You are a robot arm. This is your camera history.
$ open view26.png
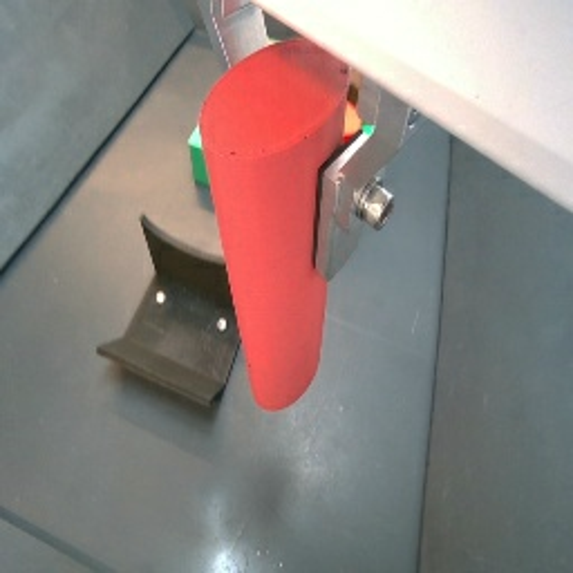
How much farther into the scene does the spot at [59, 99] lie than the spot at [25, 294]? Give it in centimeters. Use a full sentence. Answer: Behind the spot at [25, 294], at a greater camera distance, sits the spot at [59, 99], by 7.8 centimetres.
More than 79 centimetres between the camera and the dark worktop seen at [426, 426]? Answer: No
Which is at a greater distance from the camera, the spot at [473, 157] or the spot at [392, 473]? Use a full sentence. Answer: Of the spot at [473, 157] and the spot at [392, 473], the one farther from the camera is the spot at [473, 157].
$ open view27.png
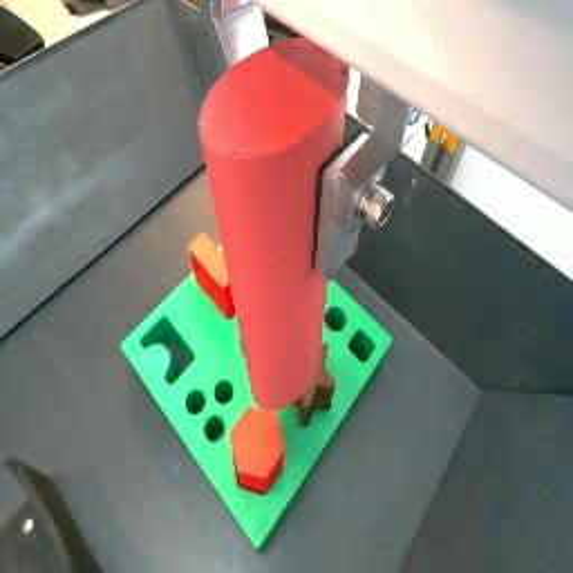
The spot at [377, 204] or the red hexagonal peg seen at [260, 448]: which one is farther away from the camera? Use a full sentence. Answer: Of the spot at [377, 204] and the red hexagonal peg seen at [260, 448], the one sitting further away is the red hexagonal peg seen at [260, 448].
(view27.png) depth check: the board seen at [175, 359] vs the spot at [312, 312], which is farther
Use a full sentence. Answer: Of the two, the board seen at [175, 359] and the spot at [312, 312], the farther is the board seen at [175, 359].
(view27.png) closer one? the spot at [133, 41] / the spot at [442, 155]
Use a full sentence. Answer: Comparing the spot at [133, 41] and the spot at [442, 155], the smaller distance from the camera belongs to the spot at [442, 155].
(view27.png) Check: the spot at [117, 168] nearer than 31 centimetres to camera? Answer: No
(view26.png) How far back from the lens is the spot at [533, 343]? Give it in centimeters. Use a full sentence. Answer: The depth of the spot at [533, 343] is 31.0 centimetres.
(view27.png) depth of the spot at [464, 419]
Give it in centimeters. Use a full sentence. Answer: The camera depth at the spot at [464, 419] is 43.1 centimetres.
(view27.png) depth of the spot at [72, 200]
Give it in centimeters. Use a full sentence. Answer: By my estimate, the spot at [72, 200] is 49.5 centimetres from the camera.
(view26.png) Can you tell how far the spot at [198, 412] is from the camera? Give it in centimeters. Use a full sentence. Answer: The spot at [198, 412] is at a depth of 34.9 centimetres.
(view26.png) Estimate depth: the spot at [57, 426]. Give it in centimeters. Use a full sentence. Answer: Relative to the camera, the spot at [57, 426] sits at a depth of 33.6 centimetres.
